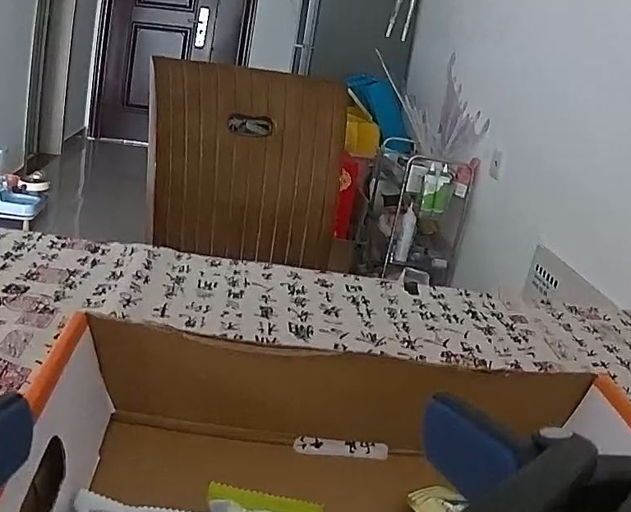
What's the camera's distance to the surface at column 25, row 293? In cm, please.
45.8 cm.
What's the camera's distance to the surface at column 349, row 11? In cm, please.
280.1 cm.
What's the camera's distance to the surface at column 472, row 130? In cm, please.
209.7 cm.
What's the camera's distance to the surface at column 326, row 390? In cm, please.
34.2 cm.
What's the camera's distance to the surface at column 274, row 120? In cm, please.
112.9 cm.
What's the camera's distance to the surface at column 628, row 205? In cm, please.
120.3 cm.
